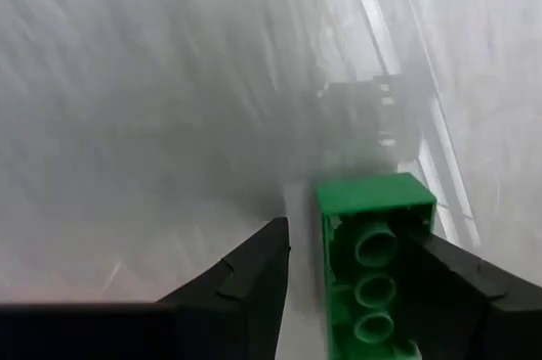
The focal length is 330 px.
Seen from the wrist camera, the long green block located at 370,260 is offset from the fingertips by 0.3 inches right.
